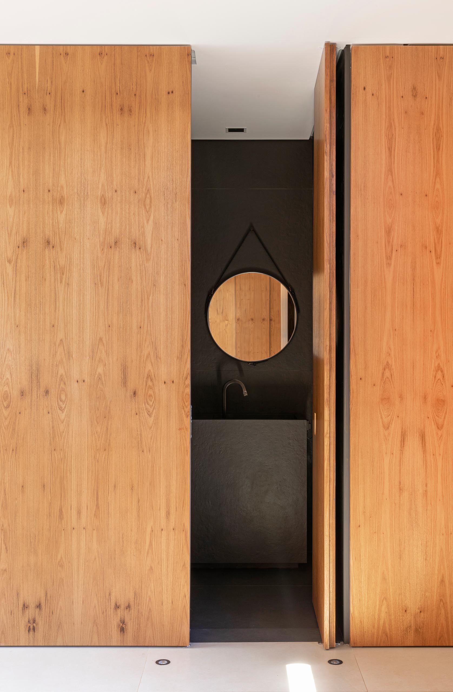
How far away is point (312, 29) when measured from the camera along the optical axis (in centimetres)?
232

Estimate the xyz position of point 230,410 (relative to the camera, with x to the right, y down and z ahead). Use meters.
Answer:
(0.03, 0.43, 3.63)

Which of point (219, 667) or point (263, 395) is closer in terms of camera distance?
point (219, 667)

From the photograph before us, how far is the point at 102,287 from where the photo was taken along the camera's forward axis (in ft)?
8.14

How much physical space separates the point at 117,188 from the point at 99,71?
1.77 ft

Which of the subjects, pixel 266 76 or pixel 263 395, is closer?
pixel 266 76

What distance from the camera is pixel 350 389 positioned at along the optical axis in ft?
8.09

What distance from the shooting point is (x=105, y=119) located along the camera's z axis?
2477mm

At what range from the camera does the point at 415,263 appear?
97.7 inches

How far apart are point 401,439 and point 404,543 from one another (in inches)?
18.4

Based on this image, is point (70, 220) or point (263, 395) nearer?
point (70, 220)

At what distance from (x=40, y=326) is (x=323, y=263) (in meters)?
1.34

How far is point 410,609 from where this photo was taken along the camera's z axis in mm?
2447

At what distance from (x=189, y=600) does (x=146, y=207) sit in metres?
1.87

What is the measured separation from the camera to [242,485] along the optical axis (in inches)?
131

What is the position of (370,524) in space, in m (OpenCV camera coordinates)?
(0.65, 0.81, 2.45)

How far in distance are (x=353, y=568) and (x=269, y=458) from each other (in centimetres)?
98

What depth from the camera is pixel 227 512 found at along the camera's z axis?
3.33 m

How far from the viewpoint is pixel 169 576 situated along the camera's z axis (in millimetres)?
2463

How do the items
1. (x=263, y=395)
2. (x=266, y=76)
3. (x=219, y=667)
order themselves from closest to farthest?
(x=219, y=667) → (x=266, y=76) → (x=263, y=395)

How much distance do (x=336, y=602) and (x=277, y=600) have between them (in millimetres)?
493

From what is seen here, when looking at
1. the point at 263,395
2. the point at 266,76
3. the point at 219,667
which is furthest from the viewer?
the point at 263,395

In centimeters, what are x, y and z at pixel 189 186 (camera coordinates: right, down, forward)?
(-17, -73, 249)
